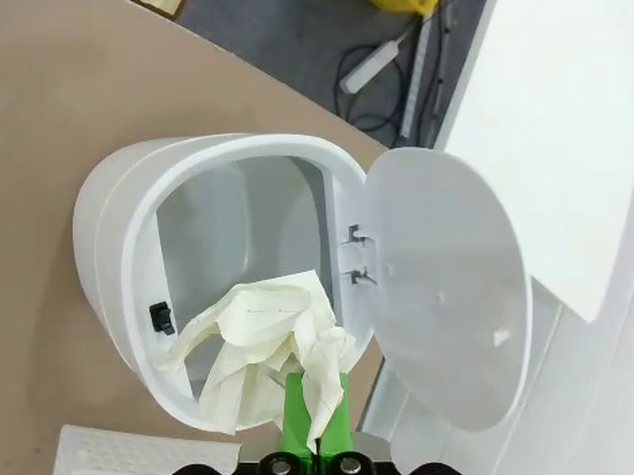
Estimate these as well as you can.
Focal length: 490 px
Question: Distance of the white bin at pixel (115, 257) from the lens?
Answer: Roughly 17.6 centimeters.

Question: For this image, is the camera closer to the spot at pixel (533, 269) or not, when compared with the spot at pixel (259, 218)?
Answer: Nope

Question: What's the depth of the spot at pixel (81, 137) in this frame?
Answer: Close to 27.3 centimeters.

Question: Depth of the spot at pixel (34, 236) from the viewer?
Answer: Looks like 26.5 centimeters.

Question: What's the distance from my viewpoint to the spot at pixel (34, 185)?
Answer: It's 26.0 centimeters away.

Question: Say the depth of the spot at pixel (557, 94).
Answer: Around 60.6 centimeters.

